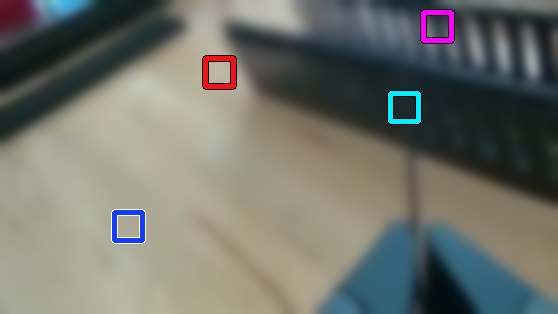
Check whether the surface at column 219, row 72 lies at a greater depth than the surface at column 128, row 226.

yes

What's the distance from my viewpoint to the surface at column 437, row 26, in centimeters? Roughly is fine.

24 cm

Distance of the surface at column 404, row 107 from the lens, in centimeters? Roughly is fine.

21 cm

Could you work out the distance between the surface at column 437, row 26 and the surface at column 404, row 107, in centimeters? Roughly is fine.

5 cm

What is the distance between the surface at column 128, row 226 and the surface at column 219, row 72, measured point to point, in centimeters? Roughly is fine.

14 cm

